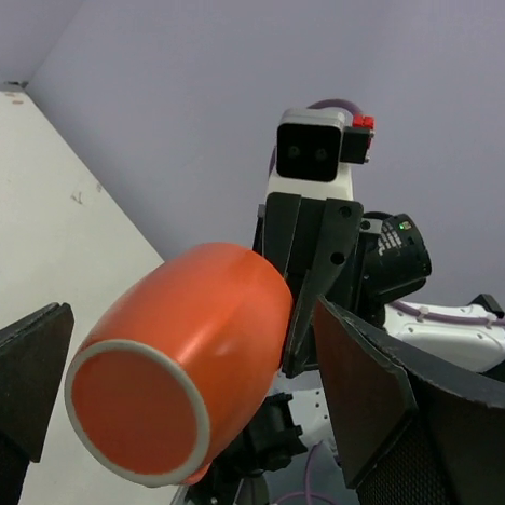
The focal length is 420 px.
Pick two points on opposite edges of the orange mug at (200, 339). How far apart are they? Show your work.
Real span ≈ 10.1 cm
Edge pixels: (97, 460), (267, 262)
Apparent span = sqrt((267 - 97)^2 + (460 - 262)^2) = 261 px
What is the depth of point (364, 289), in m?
0.338
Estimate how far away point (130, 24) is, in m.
0.796
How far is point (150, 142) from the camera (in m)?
0.852
